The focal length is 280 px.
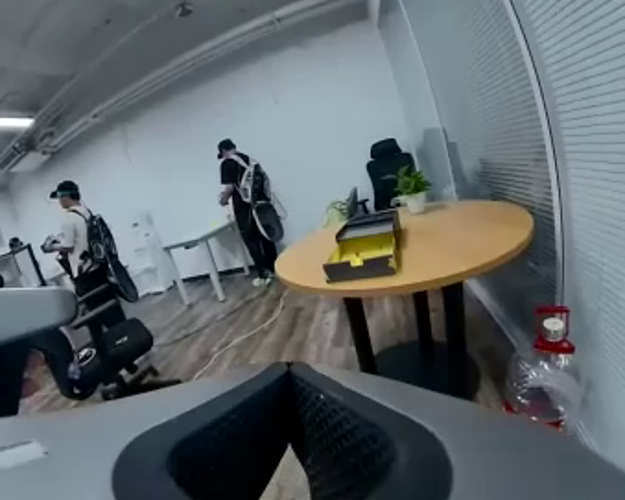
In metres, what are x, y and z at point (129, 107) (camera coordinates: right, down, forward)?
(-2.666, -2.041, 3.267)

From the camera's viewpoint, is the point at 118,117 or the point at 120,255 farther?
the point at 120,255

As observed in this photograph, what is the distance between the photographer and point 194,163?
3366 mm

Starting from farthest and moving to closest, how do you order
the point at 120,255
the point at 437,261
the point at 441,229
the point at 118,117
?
the point at 120,255 > the point at 118,117 > the point at 441,229 > the point at 437,261

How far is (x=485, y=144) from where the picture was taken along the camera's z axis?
3.762 ft

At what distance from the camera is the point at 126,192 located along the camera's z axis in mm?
3633

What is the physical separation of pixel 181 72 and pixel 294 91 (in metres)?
1.363

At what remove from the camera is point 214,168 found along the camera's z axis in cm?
335.0

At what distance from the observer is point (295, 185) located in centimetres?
325.6

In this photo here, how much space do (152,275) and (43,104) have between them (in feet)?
11.016

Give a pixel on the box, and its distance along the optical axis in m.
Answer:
(369, 244), 0.926 m

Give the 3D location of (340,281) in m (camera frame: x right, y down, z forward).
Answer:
(0.075, 0.085, 0.754)

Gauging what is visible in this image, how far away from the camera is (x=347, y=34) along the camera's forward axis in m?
2.604

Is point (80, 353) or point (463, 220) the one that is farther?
point (80, 353)

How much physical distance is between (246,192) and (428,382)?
2539 mm

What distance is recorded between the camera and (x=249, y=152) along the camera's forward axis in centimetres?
321.8

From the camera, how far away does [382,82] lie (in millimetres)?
2683

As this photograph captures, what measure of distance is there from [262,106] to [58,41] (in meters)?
2.889
